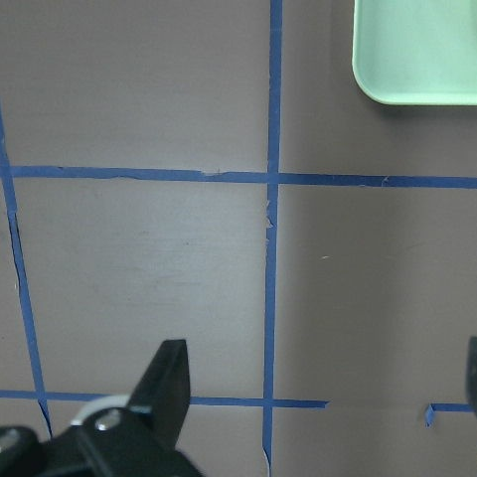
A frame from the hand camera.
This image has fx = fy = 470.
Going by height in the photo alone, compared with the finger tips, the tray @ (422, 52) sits higher.
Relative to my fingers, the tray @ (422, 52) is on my right.
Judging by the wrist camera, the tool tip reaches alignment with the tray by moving up.
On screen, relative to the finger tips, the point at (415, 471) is lower.
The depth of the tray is 38 cm.
